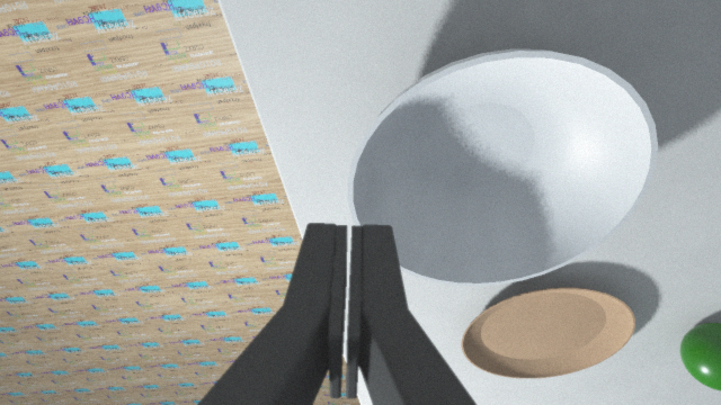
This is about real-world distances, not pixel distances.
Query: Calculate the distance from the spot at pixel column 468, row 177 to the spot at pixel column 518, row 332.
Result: 0.198 m
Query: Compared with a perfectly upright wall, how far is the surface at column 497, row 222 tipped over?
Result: 49 deg
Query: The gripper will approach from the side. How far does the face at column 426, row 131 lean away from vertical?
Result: 84 deg
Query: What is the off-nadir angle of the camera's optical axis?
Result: 42 deg
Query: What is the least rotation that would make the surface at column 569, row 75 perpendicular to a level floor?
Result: 39 deg
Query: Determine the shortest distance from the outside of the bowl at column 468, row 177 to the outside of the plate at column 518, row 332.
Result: 0.070 m
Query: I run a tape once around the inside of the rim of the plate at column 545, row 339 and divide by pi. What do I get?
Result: 0.146 m
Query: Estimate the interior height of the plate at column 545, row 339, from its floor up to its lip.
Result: 0.011 m
